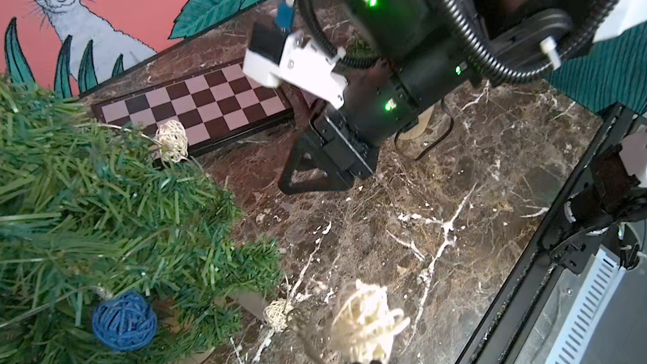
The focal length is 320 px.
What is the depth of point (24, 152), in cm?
17.3
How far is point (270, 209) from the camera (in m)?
0.49
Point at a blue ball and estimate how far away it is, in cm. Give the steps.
Position in the image: (124, 319)
Edges: (115, 299), (134, 349)
Size in pixels = √((134 − 115)² + (349 − 299)²) = 53 px
Actual size ≈ 2.7 cm
Depth = focal length × actual size ÷ size in pixels = 320 × 2.7 ÷ 53 = 16.3 cm
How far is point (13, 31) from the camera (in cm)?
46.0
